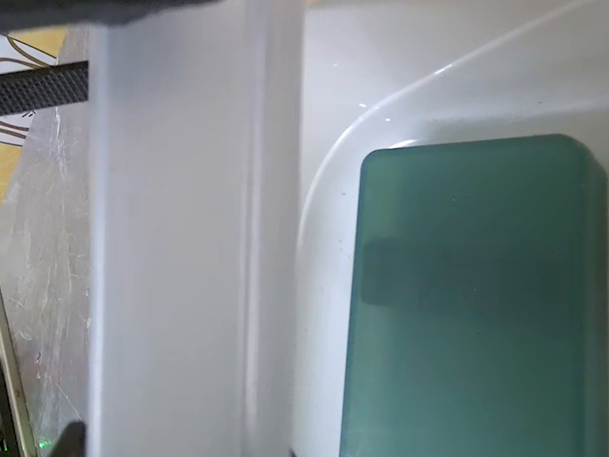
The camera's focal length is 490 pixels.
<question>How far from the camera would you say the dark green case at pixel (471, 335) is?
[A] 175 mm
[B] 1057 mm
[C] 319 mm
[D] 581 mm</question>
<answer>A</answer>
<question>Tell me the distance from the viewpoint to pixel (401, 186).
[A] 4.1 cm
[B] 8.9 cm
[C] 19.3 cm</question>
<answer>C</answer>
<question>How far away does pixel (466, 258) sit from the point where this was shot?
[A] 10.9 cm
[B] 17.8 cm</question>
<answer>B</answer>
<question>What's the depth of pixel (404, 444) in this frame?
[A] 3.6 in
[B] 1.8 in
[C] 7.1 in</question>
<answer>C</answer>
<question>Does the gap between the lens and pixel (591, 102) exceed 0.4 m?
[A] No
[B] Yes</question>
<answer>A</answer>
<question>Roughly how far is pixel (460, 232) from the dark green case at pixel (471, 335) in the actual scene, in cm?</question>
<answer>2.9 cm</answer>
